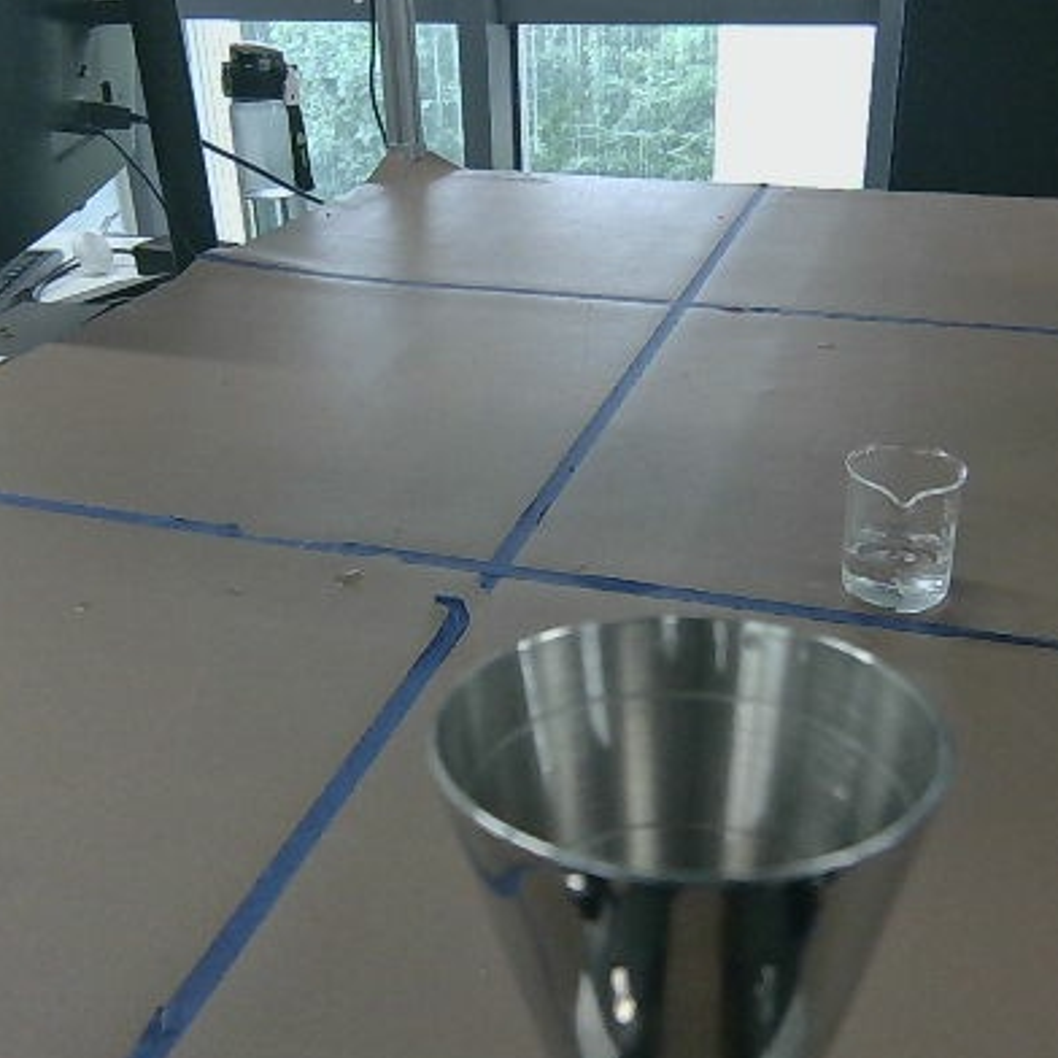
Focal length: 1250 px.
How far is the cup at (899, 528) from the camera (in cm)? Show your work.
True size ≈ 4.4 cm
Edges: (845, 523), (953, 533)
Size in the image = sqrt((953 - 845)^2 + (533 - 523)^2) = 108 px
Depth = focal length * true size / size in the image = 1250 * 4.4 / 108 = 50.9 cm
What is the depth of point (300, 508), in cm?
62.8
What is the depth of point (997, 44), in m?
1.754
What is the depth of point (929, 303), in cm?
90.7
